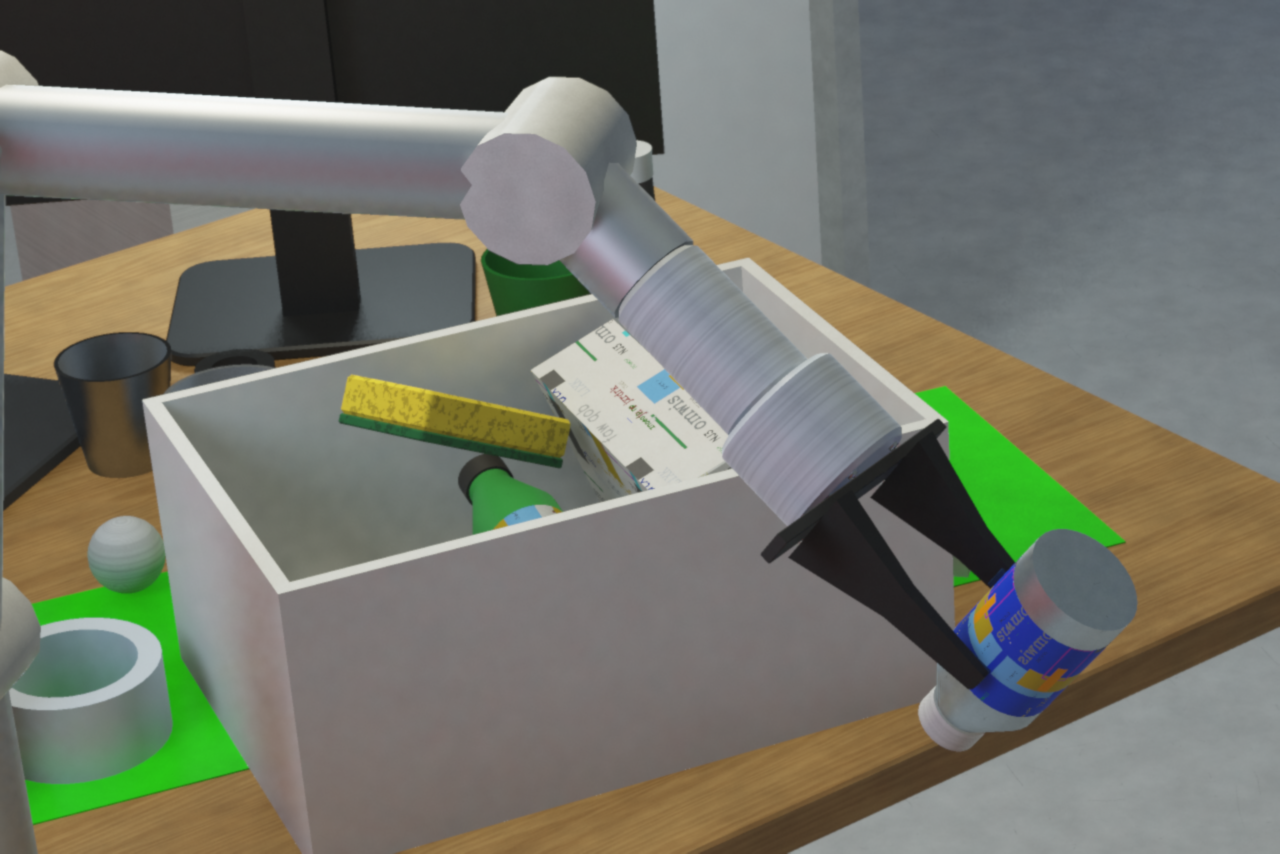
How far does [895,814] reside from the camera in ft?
11.284

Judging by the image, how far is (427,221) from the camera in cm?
256.4

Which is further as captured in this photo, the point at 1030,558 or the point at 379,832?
the point at 379,832

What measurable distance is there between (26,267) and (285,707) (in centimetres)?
232.5

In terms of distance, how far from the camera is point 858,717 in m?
1.865

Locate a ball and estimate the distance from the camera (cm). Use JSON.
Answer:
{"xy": [126, 554], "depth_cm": 203.0}

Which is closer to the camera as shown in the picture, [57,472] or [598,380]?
[598,380]

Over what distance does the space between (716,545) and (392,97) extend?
2.227ft

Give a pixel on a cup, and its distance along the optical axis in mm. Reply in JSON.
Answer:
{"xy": [114, 397], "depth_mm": 2168}

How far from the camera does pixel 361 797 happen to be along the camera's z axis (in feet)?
5.762

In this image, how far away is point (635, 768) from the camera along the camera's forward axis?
1.819 metres

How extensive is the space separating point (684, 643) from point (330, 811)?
0.688 feet

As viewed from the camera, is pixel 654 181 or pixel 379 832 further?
pixel 654 181

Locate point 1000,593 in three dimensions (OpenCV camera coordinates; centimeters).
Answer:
(15.4, 7.1, 142.8)

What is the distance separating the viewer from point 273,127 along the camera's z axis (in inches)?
58.10

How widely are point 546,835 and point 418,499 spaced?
28.4 cm

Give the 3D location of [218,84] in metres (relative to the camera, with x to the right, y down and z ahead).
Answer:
(-0.295, -0.240, 2.346)

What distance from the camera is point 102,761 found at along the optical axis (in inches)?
73.31

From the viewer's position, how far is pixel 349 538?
1985mm
